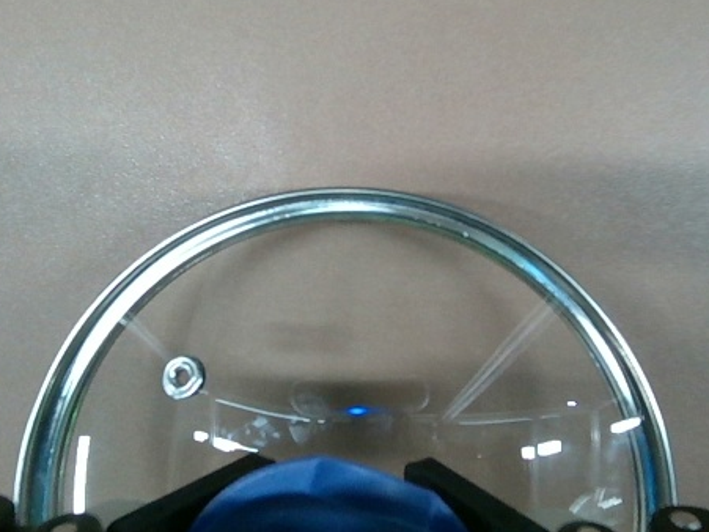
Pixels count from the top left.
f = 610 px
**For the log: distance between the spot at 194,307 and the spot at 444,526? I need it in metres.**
0.113m.

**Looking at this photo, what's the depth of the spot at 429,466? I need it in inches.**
5.6in.

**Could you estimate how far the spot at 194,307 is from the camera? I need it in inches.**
7.9in.

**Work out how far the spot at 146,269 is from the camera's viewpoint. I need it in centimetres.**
19.0cm.

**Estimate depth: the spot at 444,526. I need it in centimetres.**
12.0cm.

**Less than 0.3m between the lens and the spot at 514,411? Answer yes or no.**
Yes.

